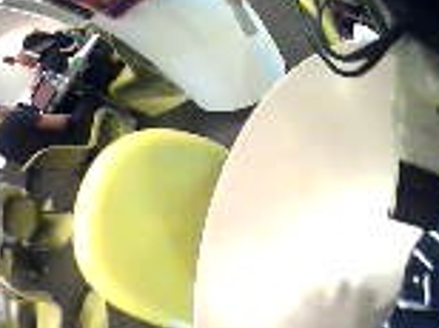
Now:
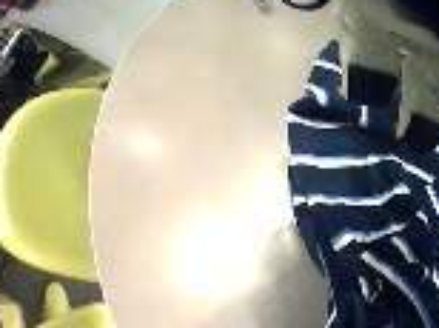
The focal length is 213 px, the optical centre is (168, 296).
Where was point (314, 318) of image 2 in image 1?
out of view
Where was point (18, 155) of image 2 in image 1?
[111, 194]
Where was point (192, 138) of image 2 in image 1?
[304, 256]
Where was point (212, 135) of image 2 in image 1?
[322, 260]
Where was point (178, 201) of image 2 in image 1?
[281, 308]
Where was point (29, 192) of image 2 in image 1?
[119, 234]
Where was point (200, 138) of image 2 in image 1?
[312, 259]
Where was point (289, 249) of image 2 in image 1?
out of view
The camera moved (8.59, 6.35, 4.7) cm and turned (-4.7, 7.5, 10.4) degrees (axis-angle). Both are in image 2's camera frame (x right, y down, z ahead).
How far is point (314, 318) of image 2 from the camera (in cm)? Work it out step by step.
Same point in image 1: out of view, so can't triangulate
Estimated depth ≈ 14.1 cm
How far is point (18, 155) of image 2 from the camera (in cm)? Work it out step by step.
Same point in image 1: (111, 194)
Lens distortion: too large to triangulate
Estimated depth ≈ 29.7 cm
